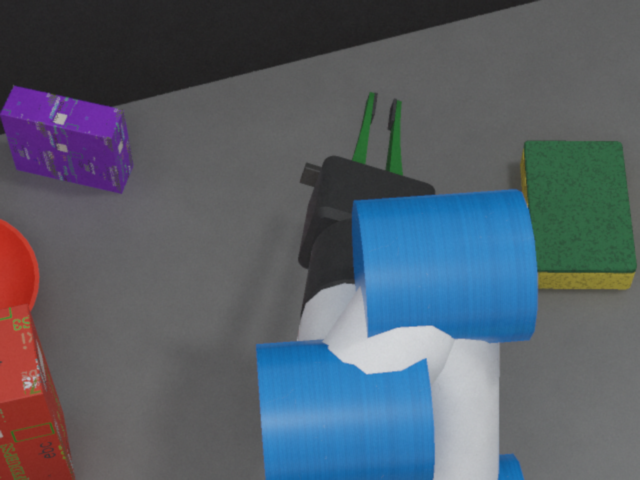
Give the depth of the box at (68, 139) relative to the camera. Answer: 110.0 centimeters.
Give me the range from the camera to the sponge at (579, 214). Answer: Around 110.0 centimeters.
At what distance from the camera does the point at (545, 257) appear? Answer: Approximately 108.0 centimeters.
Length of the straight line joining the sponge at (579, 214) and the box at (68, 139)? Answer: Looks like 37.5 centimeters.
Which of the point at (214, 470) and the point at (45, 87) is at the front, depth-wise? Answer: The point at (214, 470) sits closer.
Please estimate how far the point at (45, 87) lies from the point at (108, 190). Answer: It comes to 26.9 centimeters.
